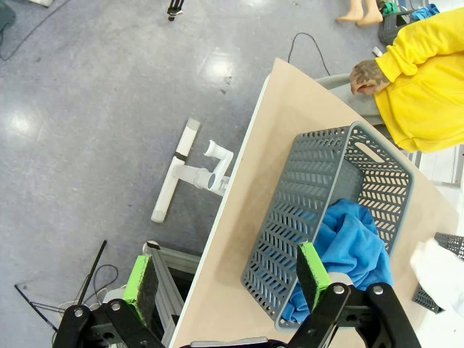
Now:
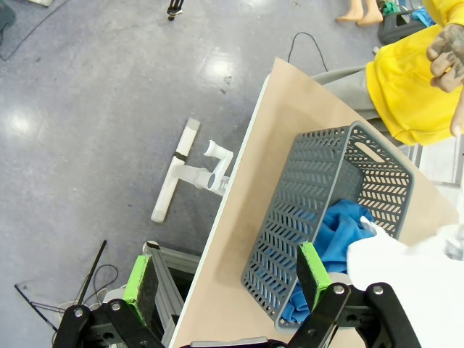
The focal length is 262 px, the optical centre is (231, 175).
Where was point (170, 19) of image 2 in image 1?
[170, 19]
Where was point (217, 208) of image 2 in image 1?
[217, 208]
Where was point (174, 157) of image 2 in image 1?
[174, 157]
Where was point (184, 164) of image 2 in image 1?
[184, 165]
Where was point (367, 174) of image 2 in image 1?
[367, 174]
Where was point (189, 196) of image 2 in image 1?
[189, 196]
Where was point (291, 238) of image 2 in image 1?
[291, 238]
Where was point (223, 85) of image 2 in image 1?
[223, 86]
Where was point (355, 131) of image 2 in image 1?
[355, 131]
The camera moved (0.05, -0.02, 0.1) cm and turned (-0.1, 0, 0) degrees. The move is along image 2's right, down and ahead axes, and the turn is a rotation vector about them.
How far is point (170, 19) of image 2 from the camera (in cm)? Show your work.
Match in image 1: (170, 19)
Lens distortion: too large to triangulate
Depth by eye ≈ 113.1 cm
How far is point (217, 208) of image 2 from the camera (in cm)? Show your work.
Match in image 1: (217, 208)
Lens distortion: small
Without the rotation = (217, 208) rotated by (0.1, 0, 0) degrees = (217, 208)
Disparity in x = 217 − 217 = 0 px, too small to triangulate
Depth by eye ≈ 133.3 cm
